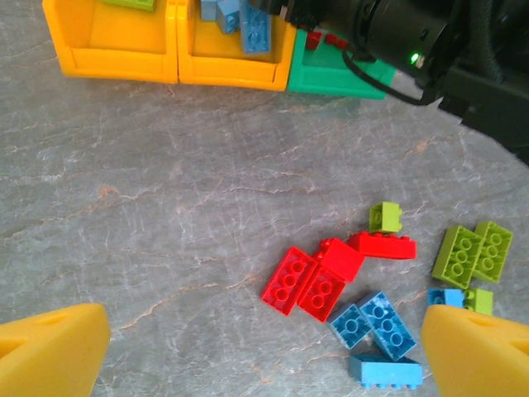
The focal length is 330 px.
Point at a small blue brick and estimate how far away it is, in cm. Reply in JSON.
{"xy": [348, 324], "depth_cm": 33.5}
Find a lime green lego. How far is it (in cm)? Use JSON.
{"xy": [456, 260], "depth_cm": 36.4}
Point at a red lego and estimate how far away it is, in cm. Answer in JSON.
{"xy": [294, 270], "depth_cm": 33.8}
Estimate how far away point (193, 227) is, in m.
0.352
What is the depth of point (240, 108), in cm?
39.1
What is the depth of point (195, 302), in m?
0.335
